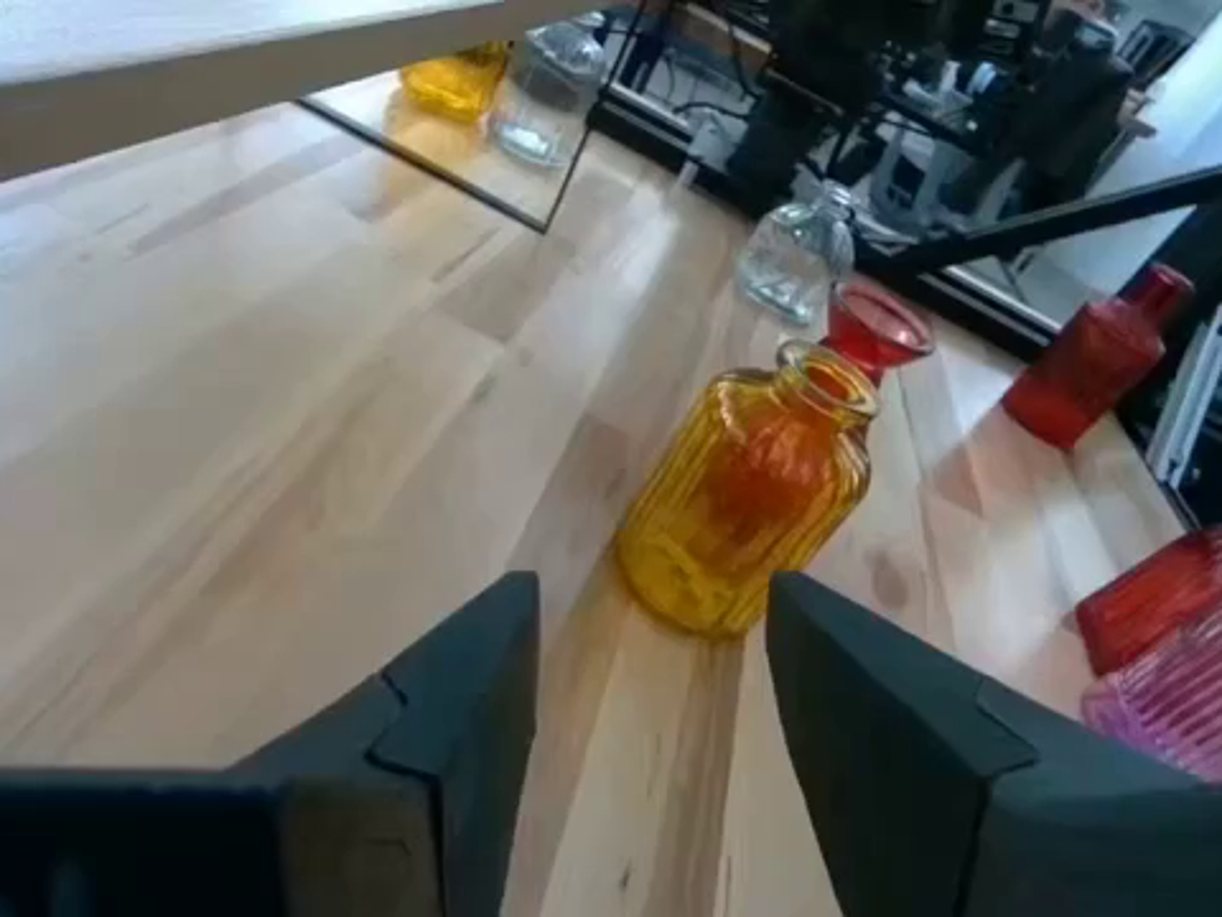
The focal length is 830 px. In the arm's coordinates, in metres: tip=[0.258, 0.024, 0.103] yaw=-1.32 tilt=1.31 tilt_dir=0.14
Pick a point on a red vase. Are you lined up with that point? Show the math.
Red vase: at (1164, 594)
Where the gripper would land if lowered vertically: below the image
Offset right in the image ≈ 0.294 m
Offset up in the image ≈ 0.180 m
Image right, in the arm's axes = (cos(yaw), sin(yaw)) = (cos(-1.32), sin(-1.32)) = (0.248, -0.969)
Image up, in the arm's axes = (-sin(yaw), cos(yaw)) = (0.969, 0.248)
Move = offset right × image right + offset up × image up = 0.294 × (0.248, -0.969) + 0.180 × (0.969, 0.248) = (0.247, -0.240) m
Goal = tip + move = (0.258, 0.024) + (0.247, -0.240) = (0.505, -0.216) m
Distance to move = √(0.247² + (-0.240)²) = 0.344 m
Lined up (within 0.02 m)? 0.344 ≥ 0.02, so no
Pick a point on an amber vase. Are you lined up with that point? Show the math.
Amber vase: at (757, 485)
Where the gripper would land if lowered vertically: below the image
Offset right in the image ≈ 0.065 m
Offset up in the image ≈ 0.120 m
Image right, in the arm's axes = (cos(yaw), sin(yaw)) = (cos(-1.32), sin(-1.32)) = (0.248, -0.969)
Image up, in the arm's axes = (-sin(yaw), cos(yaw)) = (0.969, 0.248)
Move = offset right × image right + offset up × image up = 0.065 × (0.248, -0.969) + 0.120 × (0.969, 0.248) = (0.132, -0.033) m
Goal = tip + move = (0.258, 0.024) + (0.132, -0.033) = (0.390, -0.009) m
Distance to move = √(0.132² + (-0.033)²) = 0.136 m
Lined up (within 0.02 m)? 0.136 ≥ 0.02, so no
